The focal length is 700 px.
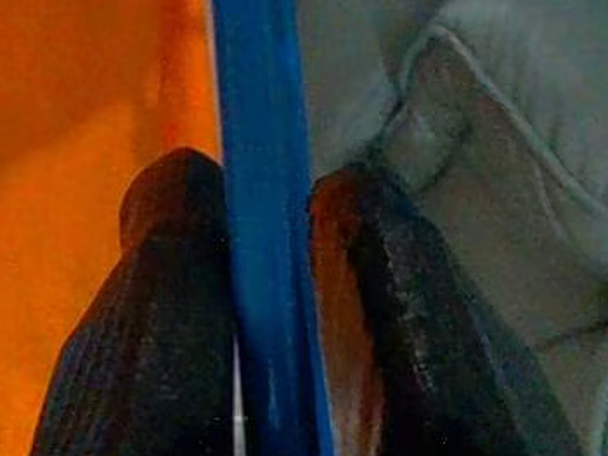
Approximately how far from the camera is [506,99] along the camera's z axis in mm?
371

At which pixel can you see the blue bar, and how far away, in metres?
(248, 99), 0.076 metres

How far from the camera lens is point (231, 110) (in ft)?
0.250

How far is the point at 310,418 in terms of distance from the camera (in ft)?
0.262

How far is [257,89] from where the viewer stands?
0.076 metres

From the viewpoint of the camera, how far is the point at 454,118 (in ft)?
1.412

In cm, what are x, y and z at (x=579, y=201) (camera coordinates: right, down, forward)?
(12.4, -1.3, 33.6)

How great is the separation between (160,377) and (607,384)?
0.911 ft

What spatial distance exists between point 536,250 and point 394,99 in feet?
0.564

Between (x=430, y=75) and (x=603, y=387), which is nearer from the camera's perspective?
(x=603, y=387)

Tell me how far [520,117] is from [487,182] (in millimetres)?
63

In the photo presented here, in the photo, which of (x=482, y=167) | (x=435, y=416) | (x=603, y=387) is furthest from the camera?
(x=482, y=167)

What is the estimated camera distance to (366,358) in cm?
7.0

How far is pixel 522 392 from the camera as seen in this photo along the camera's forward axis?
66mm

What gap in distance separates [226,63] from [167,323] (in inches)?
1.15

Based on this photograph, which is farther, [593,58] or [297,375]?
[593,58]

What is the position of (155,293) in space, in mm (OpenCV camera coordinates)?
(-15, 6, 68)

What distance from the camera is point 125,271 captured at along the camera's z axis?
0.237 feet
